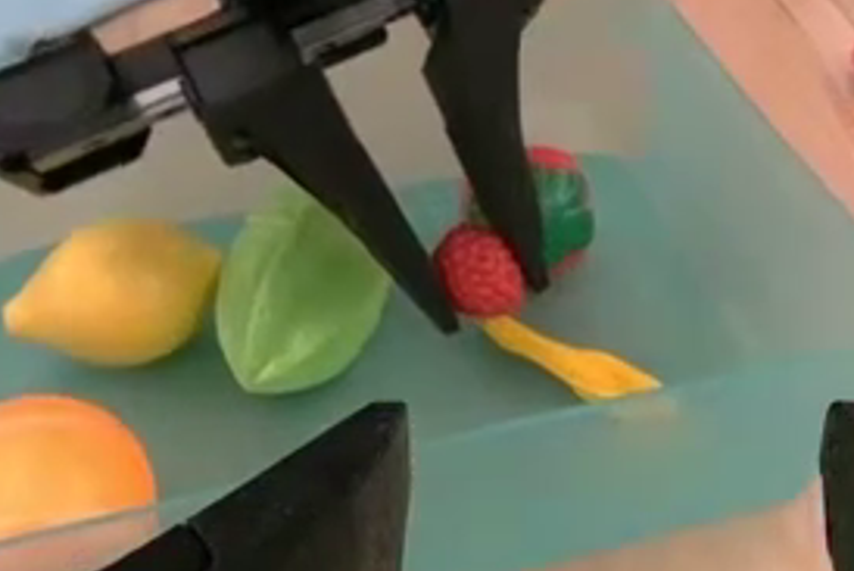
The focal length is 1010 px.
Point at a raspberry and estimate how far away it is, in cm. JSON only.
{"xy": [478, 276], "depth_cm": 25.0}
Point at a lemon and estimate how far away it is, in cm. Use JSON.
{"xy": [116, 285], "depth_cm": 28.3}
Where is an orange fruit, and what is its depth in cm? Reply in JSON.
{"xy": [35, 475], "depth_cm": 21.4}
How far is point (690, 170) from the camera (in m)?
0.35
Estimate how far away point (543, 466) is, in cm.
22.0
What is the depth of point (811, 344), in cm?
29.4
